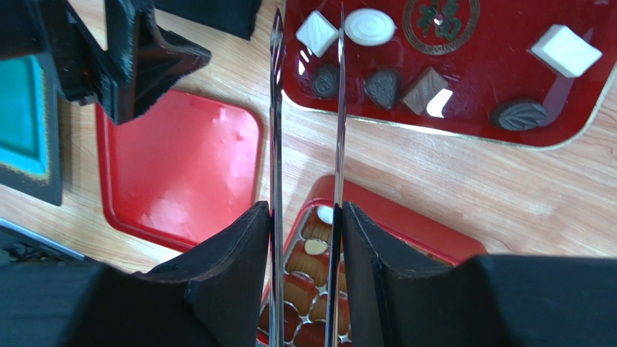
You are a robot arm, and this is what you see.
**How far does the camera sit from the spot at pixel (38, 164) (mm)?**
369

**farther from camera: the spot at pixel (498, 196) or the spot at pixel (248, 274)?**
spot at pixel (498, 196)

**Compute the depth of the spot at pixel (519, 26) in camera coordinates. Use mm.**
228

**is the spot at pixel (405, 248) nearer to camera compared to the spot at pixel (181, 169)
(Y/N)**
Y

